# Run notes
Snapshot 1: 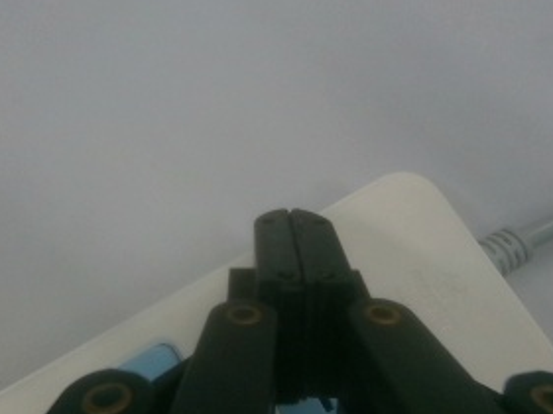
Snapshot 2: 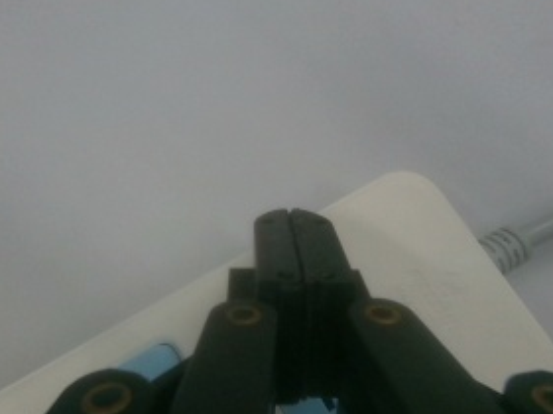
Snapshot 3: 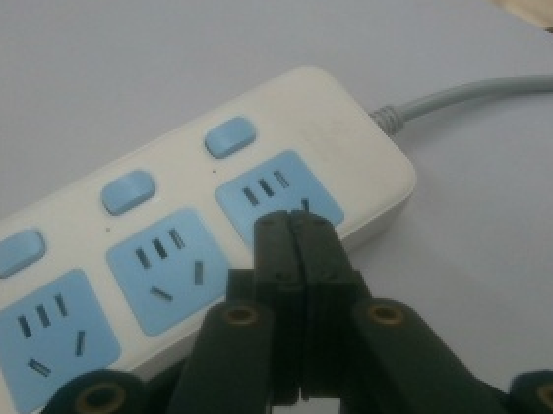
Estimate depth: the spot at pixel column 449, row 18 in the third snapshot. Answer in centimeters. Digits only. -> 23.5
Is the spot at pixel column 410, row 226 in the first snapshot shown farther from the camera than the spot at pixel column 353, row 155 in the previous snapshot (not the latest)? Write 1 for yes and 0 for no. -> 0
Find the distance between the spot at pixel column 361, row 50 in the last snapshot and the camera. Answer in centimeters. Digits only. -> 22.3
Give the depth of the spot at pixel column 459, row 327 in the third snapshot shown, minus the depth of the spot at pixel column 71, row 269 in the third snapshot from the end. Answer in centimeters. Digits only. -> 2.2
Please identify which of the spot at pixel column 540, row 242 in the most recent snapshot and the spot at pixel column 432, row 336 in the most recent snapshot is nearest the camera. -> spot at pixel column 432, row 336 in the most recent snapshot
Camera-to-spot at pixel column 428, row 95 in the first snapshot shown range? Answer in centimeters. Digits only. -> 16.8
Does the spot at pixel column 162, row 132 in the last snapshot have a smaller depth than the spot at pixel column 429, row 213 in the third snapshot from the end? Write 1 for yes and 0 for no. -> 0
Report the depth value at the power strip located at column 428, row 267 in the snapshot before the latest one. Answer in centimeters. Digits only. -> 11.7
